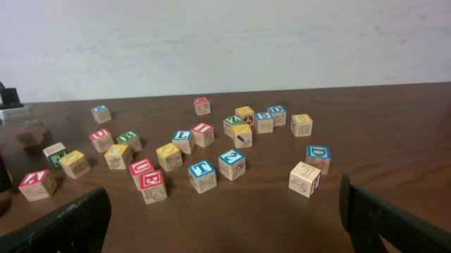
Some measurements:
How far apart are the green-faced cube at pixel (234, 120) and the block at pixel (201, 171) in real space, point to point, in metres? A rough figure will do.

0.14 metres

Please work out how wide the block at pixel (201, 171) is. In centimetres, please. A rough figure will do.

4 centimetres

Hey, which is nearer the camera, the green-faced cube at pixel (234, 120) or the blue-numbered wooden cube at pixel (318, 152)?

The blue-numbered wooden cube

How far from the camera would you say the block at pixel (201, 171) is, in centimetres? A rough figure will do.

32 centimetres

